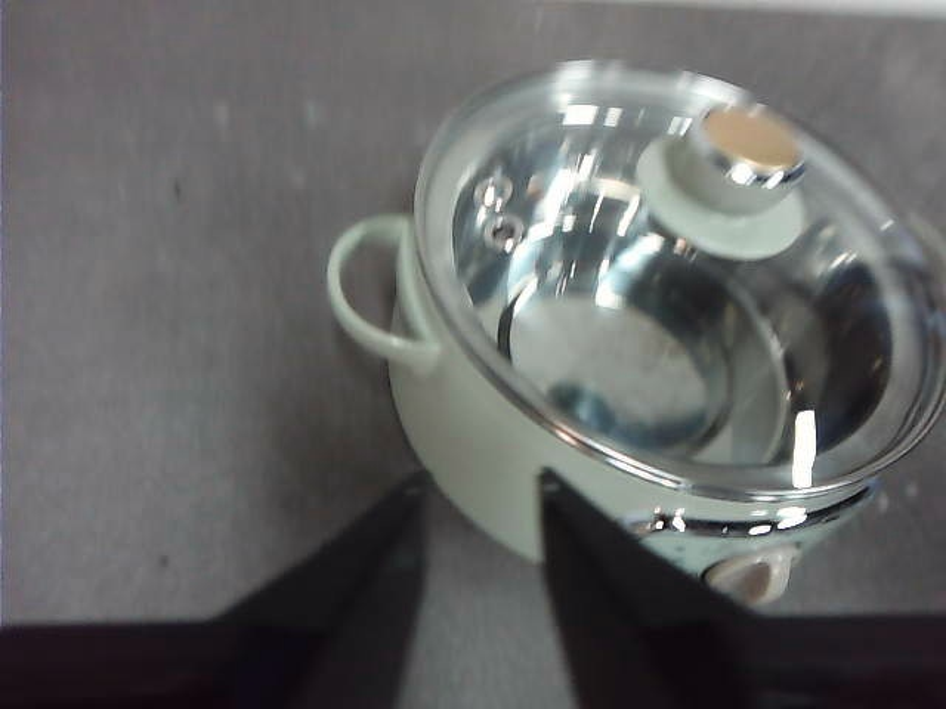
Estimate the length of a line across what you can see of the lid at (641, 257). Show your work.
Actual size: about 23.2 cm
Opposite edges: (444, 127), (917, 438)
Size in pixels = sqrt((917 - 444)^2 + (438 - 127)^2) = 566 px
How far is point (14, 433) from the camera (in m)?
0.339
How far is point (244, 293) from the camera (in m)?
0.405
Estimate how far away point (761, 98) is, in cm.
59.3
